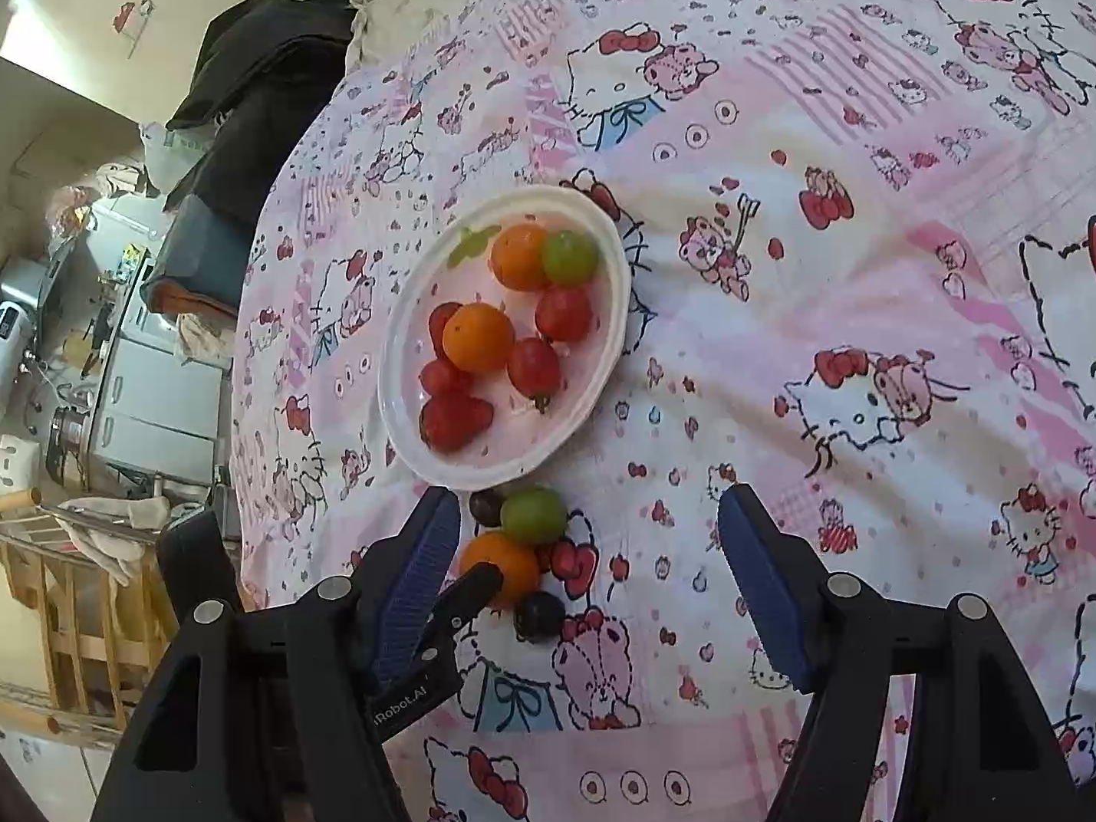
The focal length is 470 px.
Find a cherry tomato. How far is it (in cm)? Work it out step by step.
Position in the image: (562, 314)
Edges: (534, 314), (592, 314)
Size in pixels = 592 - 534 = 58 px
Physical size: about 3.2 cm
Distance = focal length * physical size / size in pixels = 470 * 3.2 / 58 = 25.9 cm
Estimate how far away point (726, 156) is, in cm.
22.5
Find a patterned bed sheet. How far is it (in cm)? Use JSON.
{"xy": [890, 129], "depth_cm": 17.1}
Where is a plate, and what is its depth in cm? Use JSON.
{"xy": [524, 435], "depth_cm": 26.8}
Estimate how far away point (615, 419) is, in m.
0.236
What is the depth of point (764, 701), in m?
0.139
